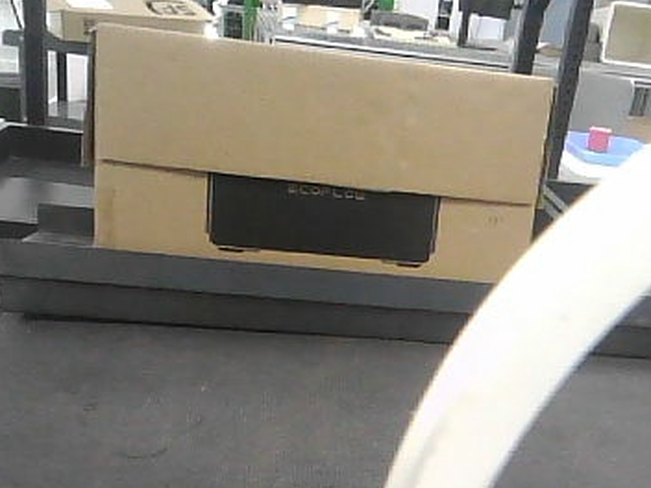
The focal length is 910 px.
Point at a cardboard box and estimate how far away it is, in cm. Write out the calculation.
Location: (280, 154)
Edges: (95, 135), (538, 183)
Apparent size = sqrt((538 - 95)**2 + (183 - 135)**2) = 446 px
Real size ~ 44.8 cm
Depth = focal length * real size / apparent size = 910 * 44.8 / 446 = 91.4 cm
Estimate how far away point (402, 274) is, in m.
0.981
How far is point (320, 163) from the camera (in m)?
0.923
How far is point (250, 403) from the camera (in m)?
0.827
